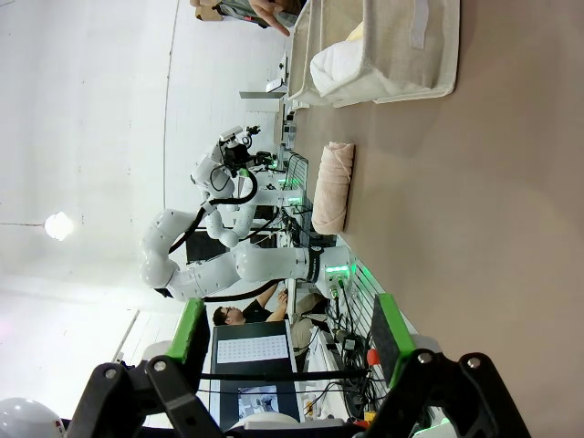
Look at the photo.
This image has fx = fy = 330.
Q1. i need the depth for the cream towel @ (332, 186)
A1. 736 mm

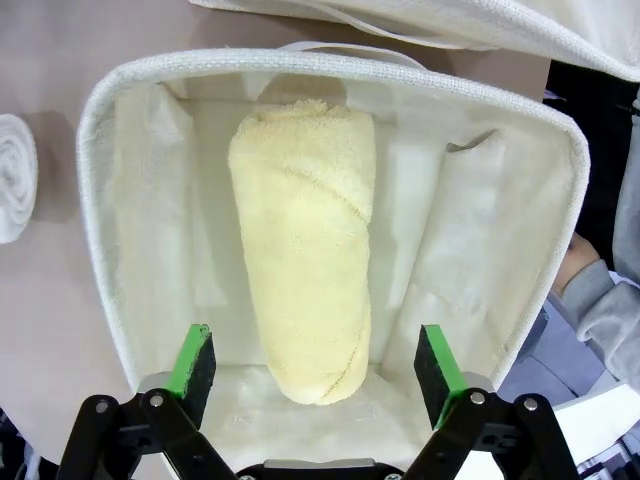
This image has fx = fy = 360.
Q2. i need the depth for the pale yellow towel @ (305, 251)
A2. 183 mm

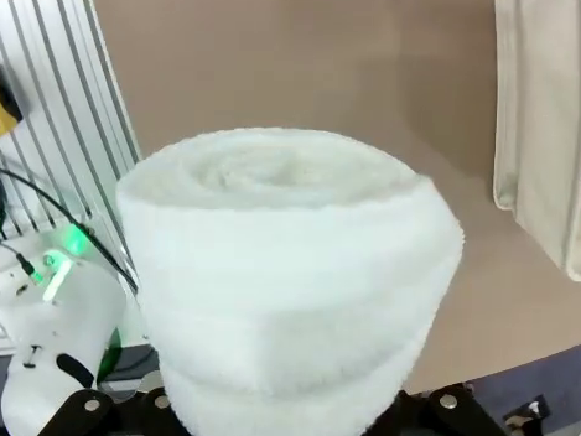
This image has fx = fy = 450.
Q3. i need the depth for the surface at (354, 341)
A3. 76 mm

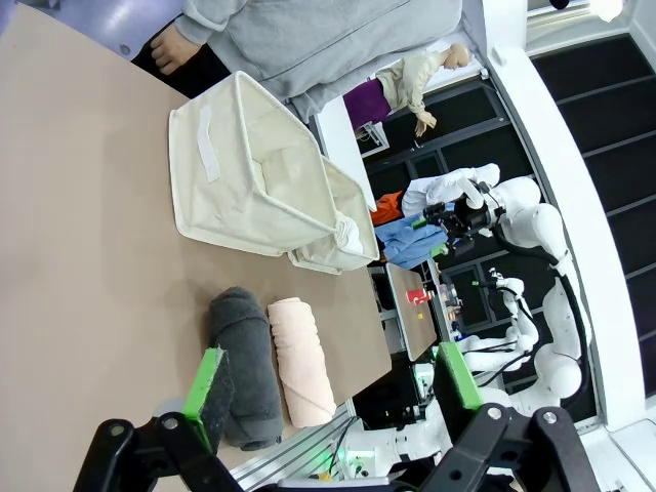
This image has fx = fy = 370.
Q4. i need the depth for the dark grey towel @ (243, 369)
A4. 427 mm

